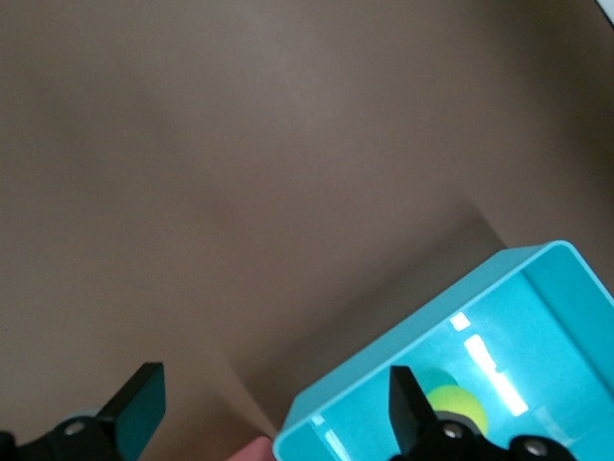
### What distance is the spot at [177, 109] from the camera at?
That's 44.2 cm.

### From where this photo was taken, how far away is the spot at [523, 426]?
Around 42.6 cm.

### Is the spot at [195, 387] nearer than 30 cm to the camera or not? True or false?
false

